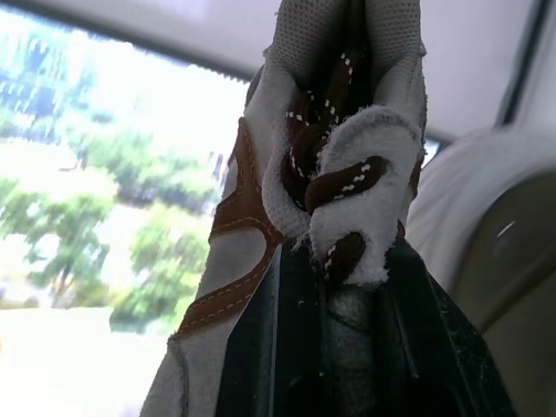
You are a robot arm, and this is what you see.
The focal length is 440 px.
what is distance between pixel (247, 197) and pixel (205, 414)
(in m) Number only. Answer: 0.049
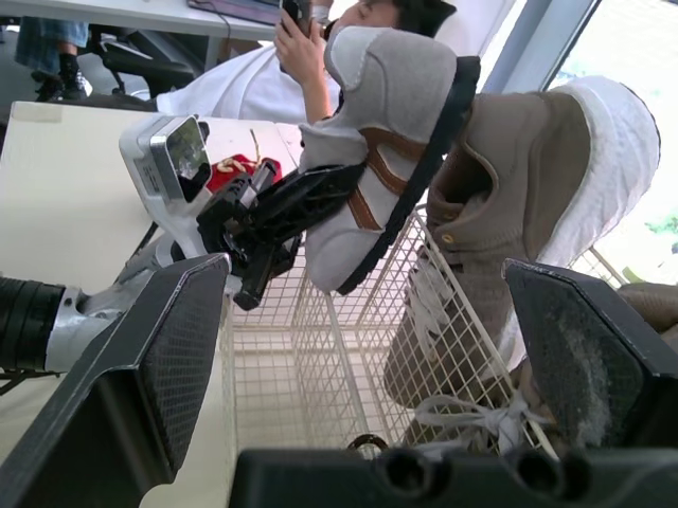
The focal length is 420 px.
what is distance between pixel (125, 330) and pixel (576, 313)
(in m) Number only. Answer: 0.077
